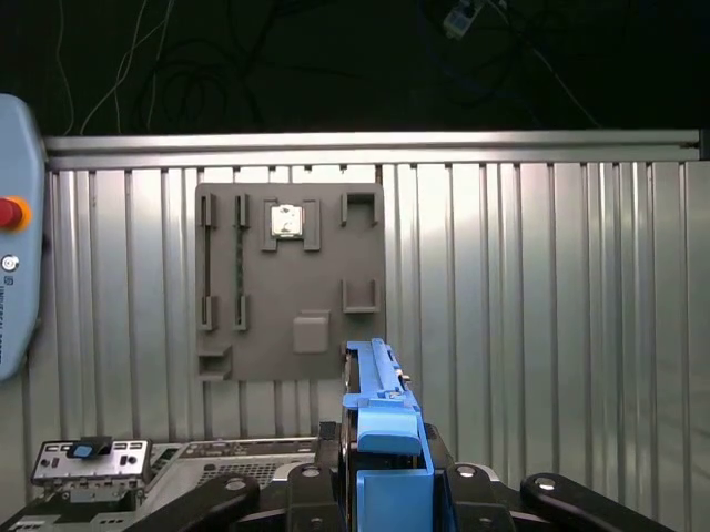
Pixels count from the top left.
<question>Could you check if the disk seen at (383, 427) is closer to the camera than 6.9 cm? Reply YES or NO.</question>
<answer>NO</answer>
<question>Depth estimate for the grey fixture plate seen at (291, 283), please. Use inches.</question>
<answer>18.9 in</answer>
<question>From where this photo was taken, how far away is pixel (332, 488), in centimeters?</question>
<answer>10.2 cm</answer>
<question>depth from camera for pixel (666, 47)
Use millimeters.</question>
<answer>1360 mm</answer>
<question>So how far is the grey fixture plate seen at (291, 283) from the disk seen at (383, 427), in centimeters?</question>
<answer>37.4 cm</answer>
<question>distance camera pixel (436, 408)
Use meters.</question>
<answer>0.501 m</answer>
